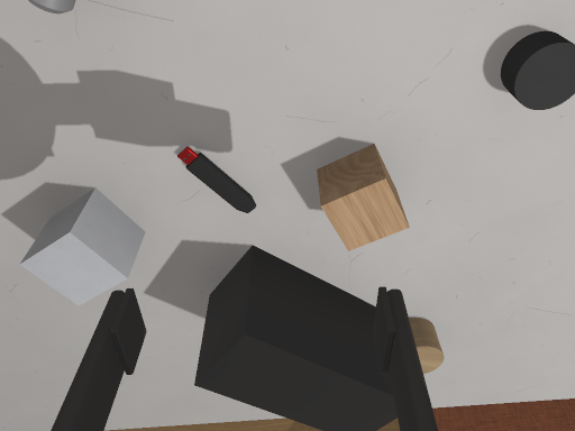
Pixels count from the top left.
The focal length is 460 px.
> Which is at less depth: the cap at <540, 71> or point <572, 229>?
The cap at <540, 71>.
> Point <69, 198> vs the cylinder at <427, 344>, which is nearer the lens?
Point <69, 198>.
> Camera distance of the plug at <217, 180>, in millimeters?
234 millimeters.
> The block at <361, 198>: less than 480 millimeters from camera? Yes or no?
Yes.
